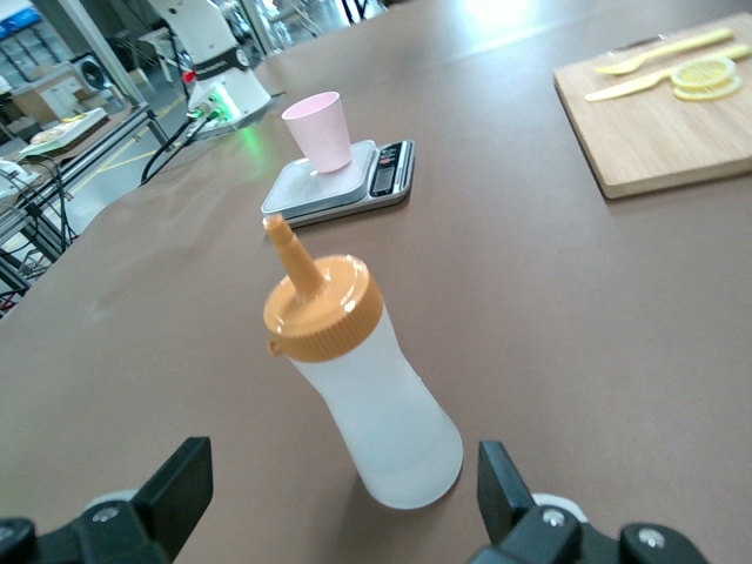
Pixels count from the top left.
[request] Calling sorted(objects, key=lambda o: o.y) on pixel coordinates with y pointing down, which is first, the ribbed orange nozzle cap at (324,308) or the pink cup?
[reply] The pink cup
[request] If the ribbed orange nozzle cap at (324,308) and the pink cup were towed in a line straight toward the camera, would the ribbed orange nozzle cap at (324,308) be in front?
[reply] Yes
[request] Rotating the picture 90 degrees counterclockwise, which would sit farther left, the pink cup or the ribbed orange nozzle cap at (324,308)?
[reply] The pink cup
